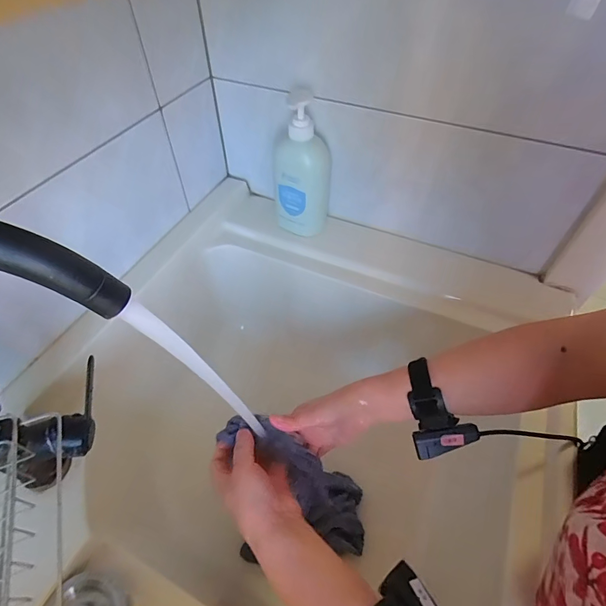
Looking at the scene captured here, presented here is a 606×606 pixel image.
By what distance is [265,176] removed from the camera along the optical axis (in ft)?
2.269

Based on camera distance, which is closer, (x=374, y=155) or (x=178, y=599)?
(x=178, y=599)

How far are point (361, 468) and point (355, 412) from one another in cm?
20.3

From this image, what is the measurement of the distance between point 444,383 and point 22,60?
1.658ft

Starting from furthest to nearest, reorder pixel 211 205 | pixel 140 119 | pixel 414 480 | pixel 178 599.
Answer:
pixel 211 205
pixel 414 480
pixel 140 119
pixel 178 599

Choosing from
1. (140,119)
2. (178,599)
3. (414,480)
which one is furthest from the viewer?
(414,480)

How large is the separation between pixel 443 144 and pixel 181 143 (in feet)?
1.386

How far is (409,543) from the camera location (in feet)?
1.685

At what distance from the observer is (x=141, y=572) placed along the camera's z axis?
0.372 metres

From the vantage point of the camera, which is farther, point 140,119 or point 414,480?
point 414,480

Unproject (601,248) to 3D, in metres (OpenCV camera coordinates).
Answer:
(0.411, -0.075, 0.512)

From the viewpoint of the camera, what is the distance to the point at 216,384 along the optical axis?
0.317 metres

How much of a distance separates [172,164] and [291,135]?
0.609 feet

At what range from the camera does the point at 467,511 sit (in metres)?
0.511

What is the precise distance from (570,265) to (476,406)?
31.0cm

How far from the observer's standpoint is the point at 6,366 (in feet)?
1.351

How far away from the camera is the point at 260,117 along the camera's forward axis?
0.610 metres

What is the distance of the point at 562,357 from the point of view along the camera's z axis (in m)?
0.334

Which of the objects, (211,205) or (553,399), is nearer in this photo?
(553,399)

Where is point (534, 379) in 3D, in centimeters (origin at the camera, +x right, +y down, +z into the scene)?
(22.0, 7.2, 35.2)

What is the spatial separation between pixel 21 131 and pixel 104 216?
147mm

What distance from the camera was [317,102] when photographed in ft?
1.738

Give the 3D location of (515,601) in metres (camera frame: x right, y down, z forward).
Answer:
(0.203, 0.285, 0.355)
